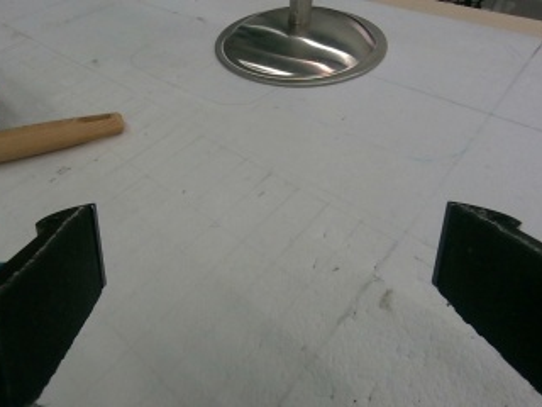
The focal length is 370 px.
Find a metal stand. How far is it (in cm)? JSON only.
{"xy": [298, 46], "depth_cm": 30.2}
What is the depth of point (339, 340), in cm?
15.1
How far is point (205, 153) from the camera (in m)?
0.234
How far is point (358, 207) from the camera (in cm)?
19.7
